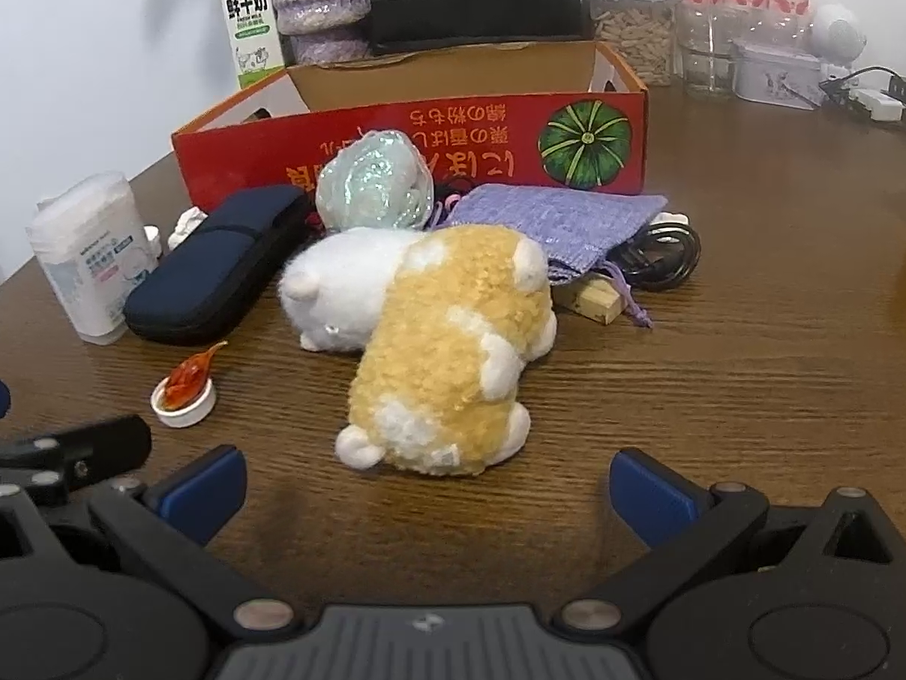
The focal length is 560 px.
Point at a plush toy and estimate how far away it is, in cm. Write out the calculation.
Position in the image: (468, 314)
Endpoints: (373, 331), (520, 373)
Span in pixels = √((520 - 373)² + (373 - 331)²) = 153 px
Real span ≈ 5.2 cm
Distance = focal length · real span / span in pixels = 560 · 5.2 / 153 = 19.0 cm
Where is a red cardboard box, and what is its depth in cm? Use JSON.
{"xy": [543, 110], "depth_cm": 31.7}
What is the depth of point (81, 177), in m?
1.044
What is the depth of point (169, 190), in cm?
49.1
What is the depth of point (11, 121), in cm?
99.5
